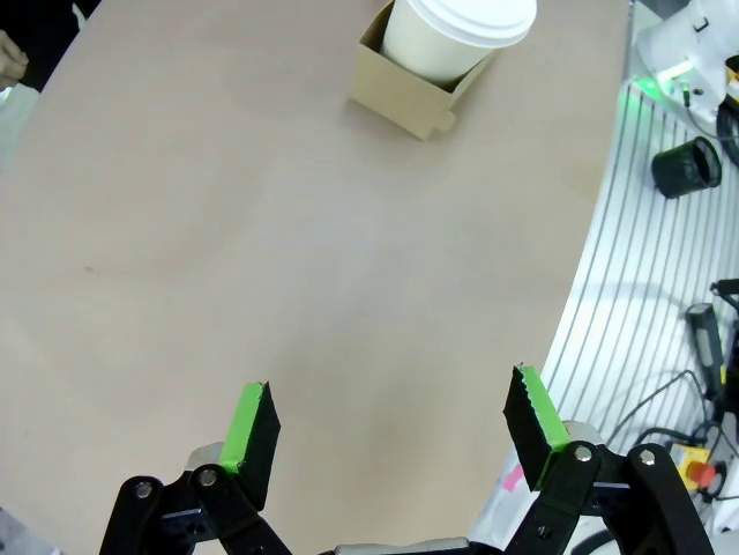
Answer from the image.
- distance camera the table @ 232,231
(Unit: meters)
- approx. 0.36 m
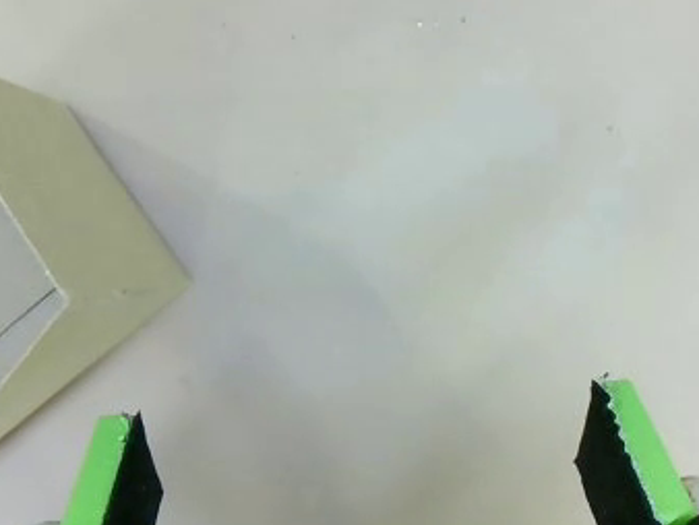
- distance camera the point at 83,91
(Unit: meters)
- approx. 0.25 m
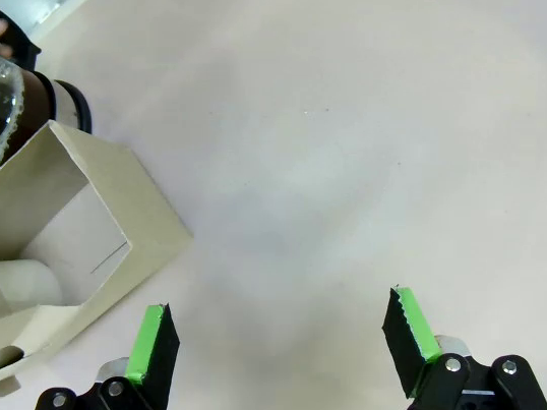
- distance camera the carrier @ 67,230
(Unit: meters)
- approx. 0.26 m
